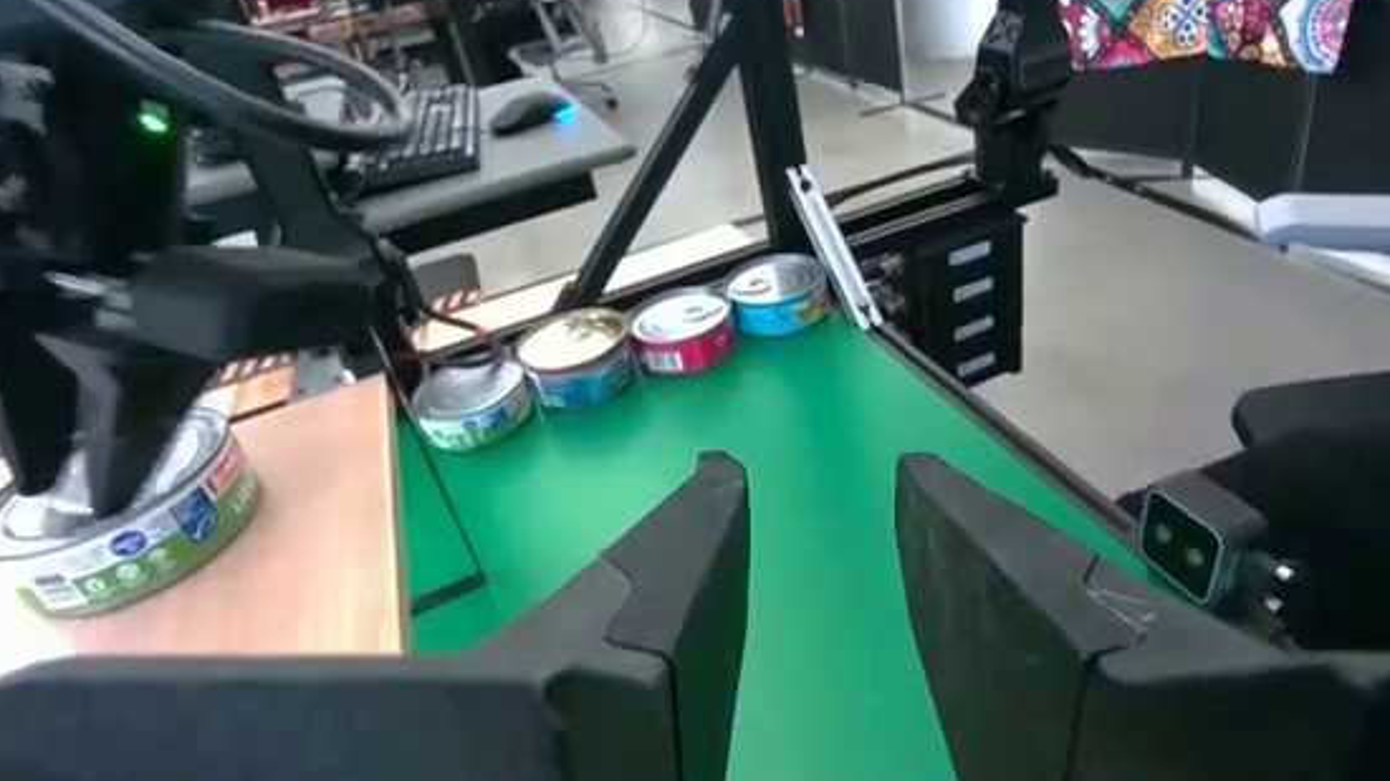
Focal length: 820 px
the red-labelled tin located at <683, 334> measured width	80 mm
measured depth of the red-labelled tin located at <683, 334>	629 mm
